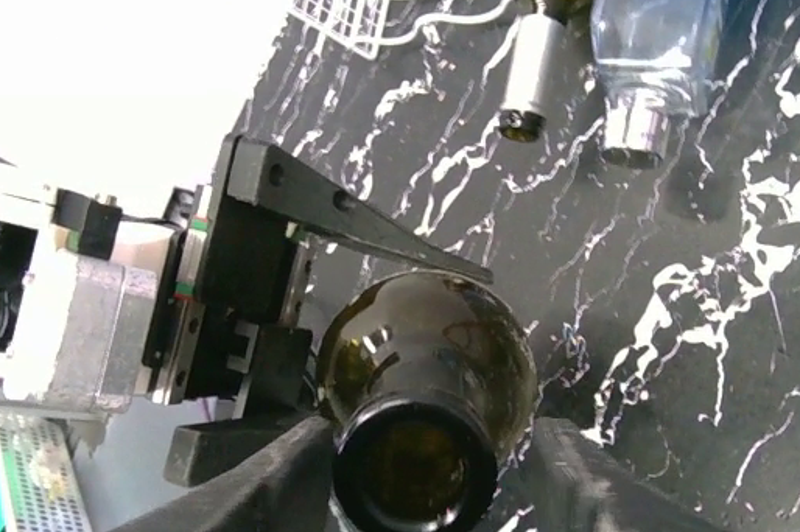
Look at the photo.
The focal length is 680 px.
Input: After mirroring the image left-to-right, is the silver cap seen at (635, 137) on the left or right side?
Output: left
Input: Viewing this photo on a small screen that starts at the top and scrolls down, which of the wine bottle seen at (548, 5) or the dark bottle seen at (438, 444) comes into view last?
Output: the dark bottle
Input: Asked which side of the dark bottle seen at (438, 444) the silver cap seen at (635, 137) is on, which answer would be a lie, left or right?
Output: left
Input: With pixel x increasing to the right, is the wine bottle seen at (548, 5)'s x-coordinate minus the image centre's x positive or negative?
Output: positive
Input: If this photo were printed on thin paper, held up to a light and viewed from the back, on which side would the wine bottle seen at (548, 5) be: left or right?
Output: left
